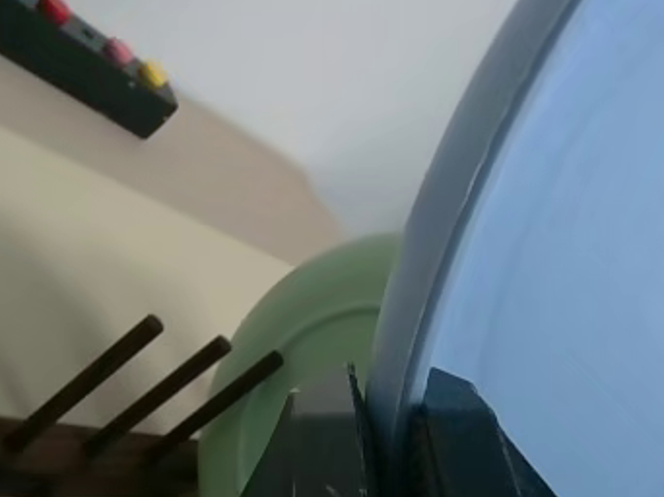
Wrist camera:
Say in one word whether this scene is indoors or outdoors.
Indoors
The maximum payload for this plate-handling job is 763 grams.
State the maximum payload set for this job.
763 grams
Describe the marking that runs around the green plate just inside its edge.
A curved, raised ridge
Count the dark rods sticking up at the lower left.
Three rods
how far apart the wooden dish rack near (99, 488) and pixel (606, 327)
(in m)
0.235m
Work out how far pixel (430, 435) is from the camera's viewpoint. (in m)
0.076m
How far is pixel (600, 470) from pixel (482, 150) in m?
0.115m
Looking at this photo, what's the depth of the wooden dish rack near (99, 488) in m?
0.307m
